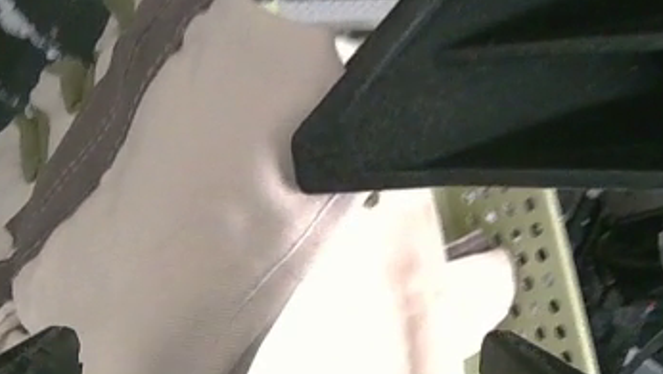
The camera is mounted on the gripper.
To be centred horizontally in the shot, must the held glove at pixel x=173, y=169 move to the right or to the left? right
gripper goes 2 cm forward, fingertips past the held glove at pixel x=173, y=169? no
